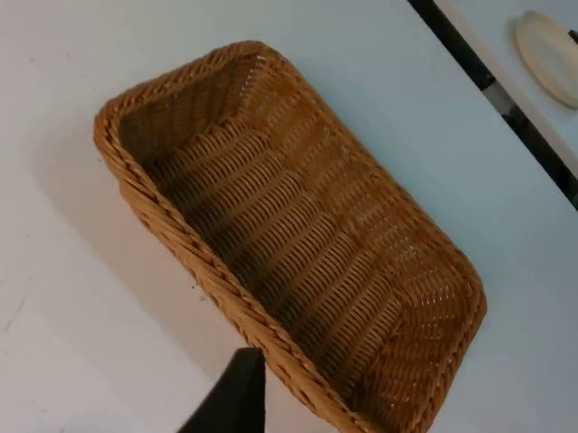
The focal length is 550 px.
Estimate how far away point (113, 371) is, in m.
0.350
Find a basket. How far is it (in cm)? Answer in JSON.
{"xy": [316, 254], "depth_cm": 47.6}
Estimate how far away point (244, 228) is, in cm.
45.1
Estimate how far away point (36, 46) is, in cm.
44.2
